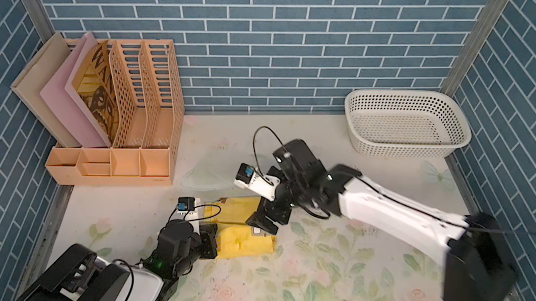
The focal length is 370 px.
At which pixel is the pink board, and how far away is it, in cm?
(63, 94), 87.7 cm
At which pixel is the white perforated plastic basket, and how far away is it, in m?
(389, 121), 1.215 m
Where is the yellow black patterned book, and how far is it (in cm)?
(95, 82), 100.6 cm
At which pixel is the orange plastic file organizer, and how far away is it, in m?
(147, 145), 1.085 m
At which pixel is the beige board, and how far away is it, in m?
(29, 85), 0.883 m
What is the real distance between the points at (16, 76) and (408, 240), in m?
0.92
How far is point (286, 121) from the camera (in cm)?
121.4
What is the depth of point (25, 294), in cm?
46.0
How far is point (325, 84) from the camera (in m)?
1.18
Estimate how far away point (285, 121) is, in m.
1.22
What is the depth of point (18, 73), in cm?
89.9
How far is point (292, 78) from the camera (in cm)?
116.2
